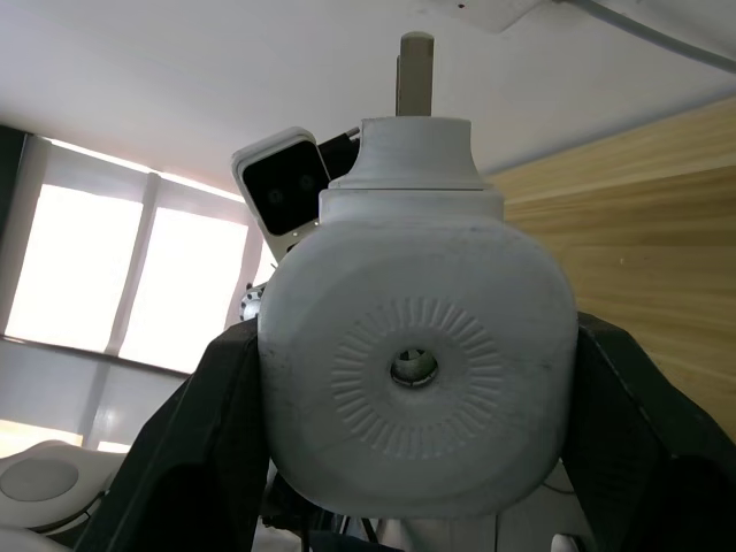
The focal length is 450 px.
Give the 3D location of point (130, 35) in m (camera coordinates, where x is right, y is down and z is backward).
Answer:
(-0.292, -0.298, -0.537)

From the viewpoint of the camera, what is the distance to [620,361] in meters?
0.07

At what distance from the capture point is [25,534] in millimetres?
220

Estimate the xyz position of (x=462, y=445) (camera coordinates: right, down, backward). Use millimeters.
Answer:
(17, 30, -83)

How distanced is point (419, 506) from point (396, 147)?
0.07 meters

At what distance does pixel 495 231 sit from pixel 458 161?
0.056 ft

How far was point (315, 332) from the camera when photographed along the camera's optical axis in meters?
0.08

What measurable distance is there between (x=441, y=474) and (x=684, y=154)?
375 millimetres

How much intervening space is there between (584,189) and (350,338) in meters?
0.46

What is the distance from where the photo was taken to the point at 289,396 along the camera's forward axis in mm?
80

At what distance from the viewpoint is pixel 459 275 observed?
0.08m

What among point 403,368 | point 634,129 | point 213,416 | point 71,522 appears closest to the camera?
point 213,416

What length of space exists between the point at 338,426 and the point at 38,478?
265mm

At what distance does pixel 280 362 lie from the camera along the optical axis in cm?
7.9

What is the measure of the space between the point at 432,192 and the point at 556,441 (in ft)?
0.17

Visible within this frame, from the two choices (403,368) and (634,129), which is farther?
(634,129)

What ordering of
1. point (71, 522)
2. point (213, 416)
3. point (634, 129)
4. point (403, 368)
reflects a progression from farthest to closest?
point (634, 129)
point (71, 522)
point (403, 368)
point (213, 416)

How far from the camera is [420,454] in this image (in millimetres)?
83

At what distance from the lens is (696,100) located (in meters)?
0.36

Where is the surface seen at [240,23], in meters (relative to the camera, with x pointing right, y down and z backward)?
(-0.131, -0.258, -0.447)

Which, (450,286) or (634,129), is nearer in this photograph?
(450,286)

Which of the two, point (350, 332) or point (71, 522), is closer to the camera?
point (350, 332)

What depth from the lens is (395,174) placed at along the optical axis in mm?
84
